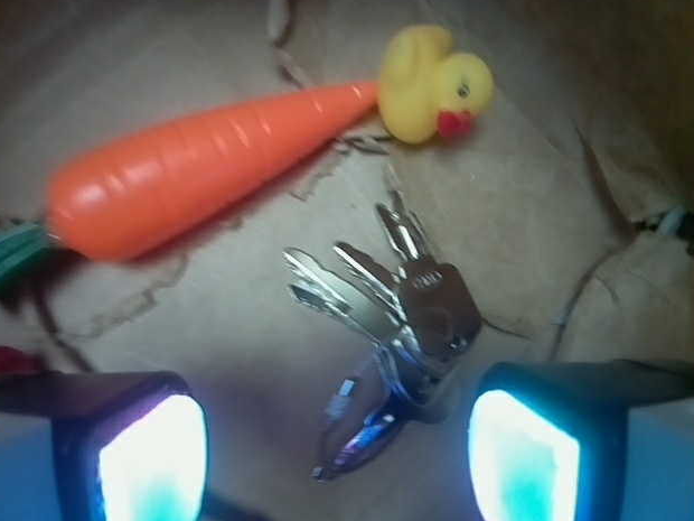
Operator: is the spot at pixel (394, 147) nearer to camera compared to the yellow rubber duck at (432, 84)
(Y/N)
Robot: N.
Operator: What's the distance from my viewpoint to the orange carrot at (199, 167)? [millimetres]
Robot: The camera is 89 millimetres from the orange carrot at (199, 167).
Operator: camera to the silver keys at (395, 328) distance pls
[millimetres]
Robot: Maybe 111 millimetres.
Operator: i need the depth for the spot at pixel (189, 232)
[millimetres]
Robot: It's about 106 millimetres away.
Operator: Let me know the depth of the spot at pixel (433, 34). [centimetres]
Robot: I'd estimate 10.1 centimetres.
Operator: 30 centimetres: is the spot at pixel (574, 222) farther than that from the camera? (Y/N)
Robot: N.
